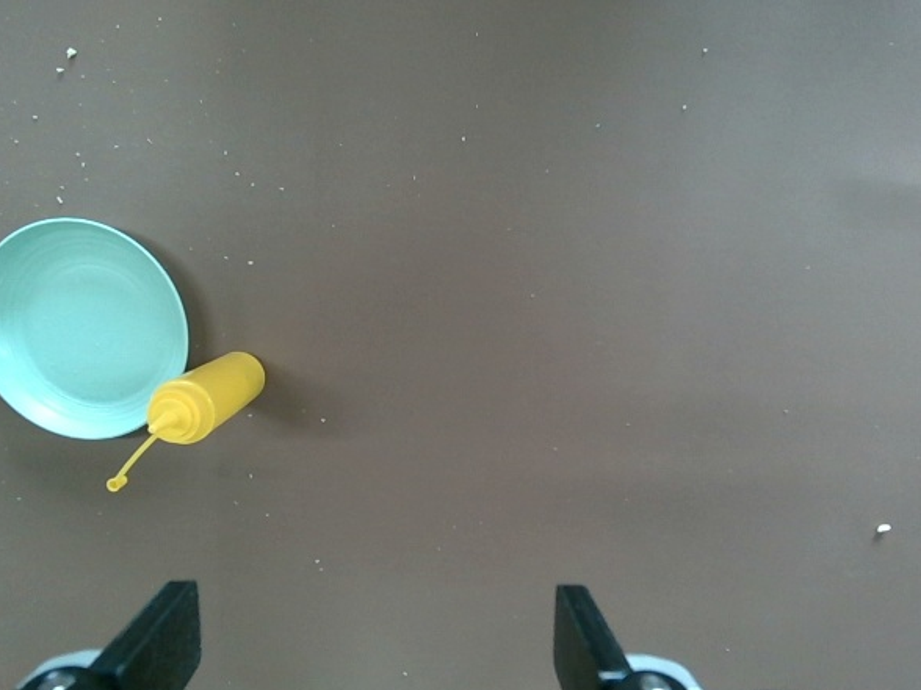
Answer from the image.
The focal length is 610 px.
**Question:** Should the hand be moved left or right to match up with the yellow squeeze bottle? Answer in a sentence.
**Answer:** In the photo, the yellow squeeze bottle is found to the left of the gripper.

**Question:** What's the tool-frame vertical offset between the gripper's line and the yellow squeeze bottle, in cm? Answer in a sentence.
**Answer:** The vertical component of the yellow squeeze bottle's offset from the gripper axis, in the wrist image, is 1.6 centimeters up.

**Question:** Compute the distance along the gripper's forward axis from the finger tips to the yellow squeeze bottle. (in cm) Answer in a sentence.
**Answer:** The yellow squeeze bottle lies ahead of the gripper tips, along the gripper axis, by 25.6 centimeters.

